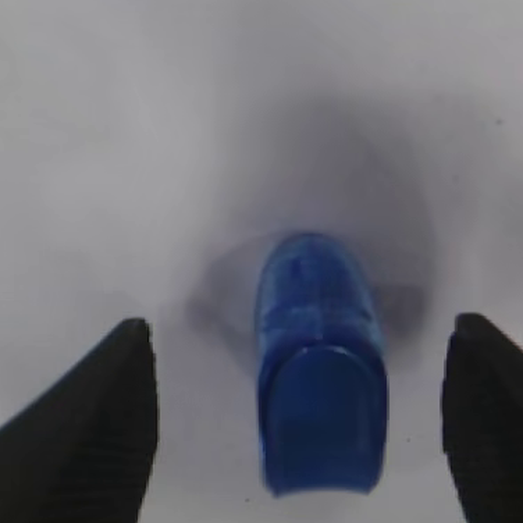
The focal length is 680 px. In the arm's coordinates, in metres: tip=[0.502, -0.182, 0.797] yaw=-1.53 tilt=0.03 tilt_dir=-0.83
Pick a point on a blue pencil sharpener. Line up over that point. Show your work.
Blue pencil sharpener: pixel (319, 359)
Where the gripper would land: (296, 337)
Error right in the image ≈ 0.002 m
Error up in the image ≈ 0.012 m (as if seen from straight overhead; perspective puts the point's pixel below the landing spot)
Image right, in the arm's axes = (cos(yaw), sin(yaw)) = (cos(-1.53), sin(-1.53)) = (0.041, -0.999)
Image up, in the arm's axes = (-sin(yaw), cos(yaw)) = (0.999, 0.041)
Move = error right × image right + error up × image up = 0.002 × (0.041, -0.999) + 0.012 × (0.999, 0.041) = (0.012, -0.002) m
New position = tip + move = (0.502, -0.182) + (0.012, -0.002) = (0.514, -0.184) m
Distance to move = √(0.012² + (-0.002)²) = 0.012 m
Lined up to begin with (within 0.02 m)? 0.012 < 0.02, so yes
